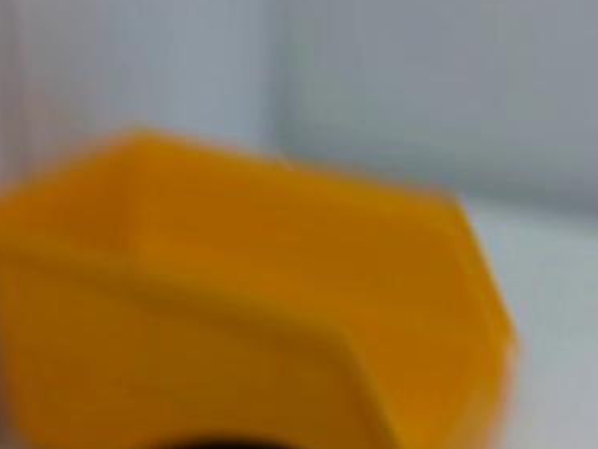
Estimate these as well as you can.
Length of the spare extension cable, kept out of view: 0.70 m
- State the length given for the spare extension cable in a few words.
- 0.70 m
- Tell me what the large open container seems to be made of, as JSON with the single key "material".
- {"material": "plastic"}
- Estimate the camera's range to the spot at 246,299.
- about 370 millimetres
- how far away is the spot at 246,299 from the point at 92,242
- about 154 millimetres
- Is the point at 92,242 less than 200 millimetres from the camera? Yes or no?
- no
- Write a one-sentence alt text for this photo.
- A blurry close-up of an open orange-yellow container in front of a pale grey background.
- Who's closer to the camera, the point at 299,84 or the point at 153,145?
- the point at 153,145
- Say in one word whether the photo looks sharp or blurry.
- Blurry
